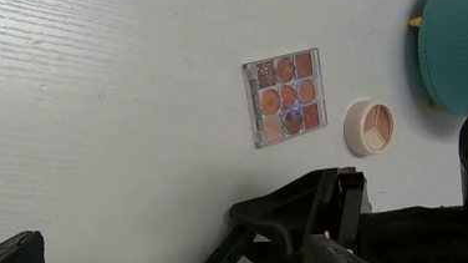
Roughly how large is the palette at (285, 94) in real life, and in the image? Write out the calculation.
True size ≈ 6.4 cm
Edge pixels: (279, 56), (292, 136)
Apparent size = sqrt((292 - 279)^2 + (136 - 56)^2) = 81 px
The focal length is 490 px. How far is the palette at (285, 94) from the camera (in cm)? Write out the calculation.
Depth = focal length * true size / apparent size = 490 * 6.4 / 81 = 38.7 cm
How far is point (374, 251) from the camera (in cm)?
27.4
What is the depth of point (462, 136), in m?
0.215
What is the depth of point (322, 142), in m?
0.422
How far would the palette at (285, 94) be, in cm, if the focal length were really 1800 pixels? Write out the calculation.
Depth = focal length * true size / apparent size = 1800 * 6.4 / 81 = 142.2 cm
